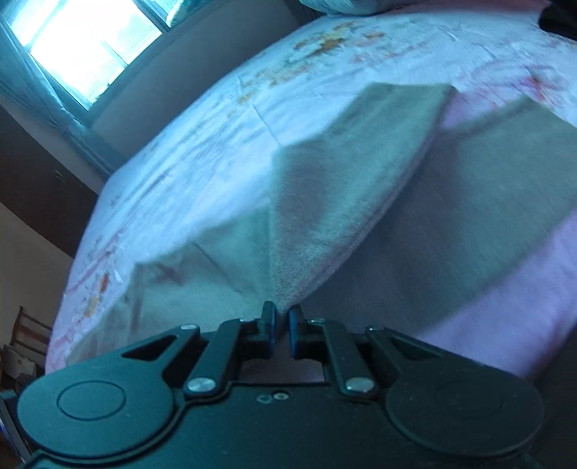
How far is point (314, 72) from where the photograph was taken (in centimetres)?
49.2

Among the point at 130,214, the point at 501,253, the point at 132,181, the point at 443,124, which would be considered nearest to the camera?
the point at 501,253

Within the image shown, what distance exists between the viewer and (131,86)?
1.313 meters

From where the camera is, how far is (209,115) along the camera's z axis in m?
0.744

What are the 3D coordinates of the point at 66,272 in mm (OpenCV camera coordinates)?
(-2072, 252, 1954)

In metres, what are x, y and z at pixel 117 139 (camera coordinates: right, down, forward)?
(-1.156, -0.751, 1.509)

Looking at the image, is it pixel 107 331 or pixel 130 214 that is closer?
pixel 107 331

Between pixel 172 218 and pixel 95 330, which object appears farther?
pixel 172 218

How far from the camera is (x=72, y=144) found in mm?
1288

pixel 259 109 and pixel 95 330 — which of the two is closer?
pixel 95 330

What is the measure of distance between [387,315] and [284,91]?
51.2 cm

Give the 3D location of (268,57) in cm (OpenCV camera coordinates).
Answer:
(-5.5, -73.4, 85.4)

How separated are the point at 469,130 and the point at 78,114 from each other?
2.119 metres

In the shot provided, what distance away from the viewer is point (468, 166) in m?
0.194

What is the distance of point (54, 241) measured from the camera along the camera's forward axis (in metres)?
1.862

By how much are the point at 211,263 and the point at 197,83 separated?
1.614 metres

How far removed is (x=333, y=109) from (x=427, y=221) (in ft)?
0.849

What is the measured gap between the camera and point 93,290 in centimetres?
57.8

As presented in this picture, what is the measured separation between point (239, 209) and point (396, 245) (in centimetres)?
22.1

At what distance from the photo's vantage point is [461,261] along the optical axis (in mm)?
162

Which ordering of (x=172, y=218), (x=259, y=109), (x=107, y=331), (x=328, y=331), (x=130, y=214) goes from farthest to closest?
(x=130, y=214)
(x=259, y=109)
(x=172, y=218)
(x=107, y=331)
(x=328, y=331)

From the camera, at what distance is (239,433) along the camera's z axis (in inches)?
1.68

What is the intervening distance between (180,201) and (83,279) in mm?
503
